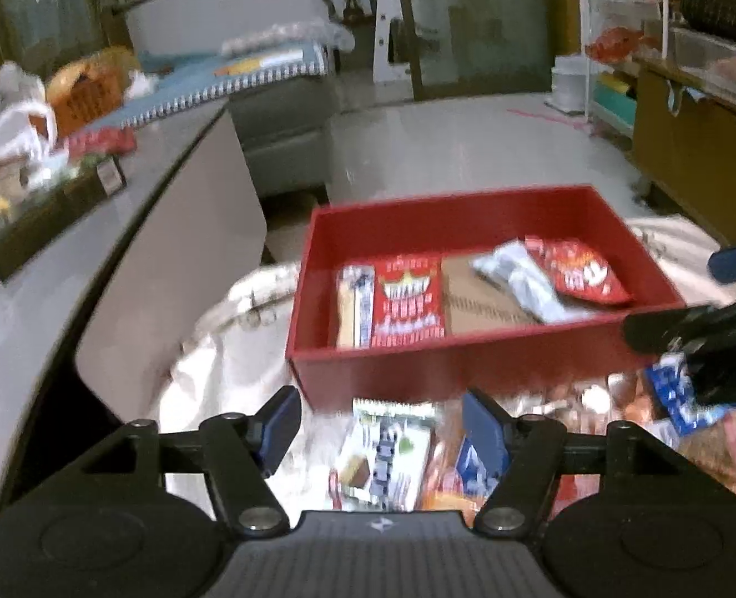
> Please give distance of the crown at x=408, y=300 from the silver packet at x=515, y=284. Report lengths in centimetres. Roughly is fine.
10
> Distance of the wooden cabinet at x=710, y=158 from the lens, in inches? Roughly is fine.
22
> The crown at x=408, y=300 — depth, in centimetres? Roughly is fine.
33
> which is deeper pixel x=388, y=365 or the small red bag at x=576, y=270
small red bag at x=576, y=270
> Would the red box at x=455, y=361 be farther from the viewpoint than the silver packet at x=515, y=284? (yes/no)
No
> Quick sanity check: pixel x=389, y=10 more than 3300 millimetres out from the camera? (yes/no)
No
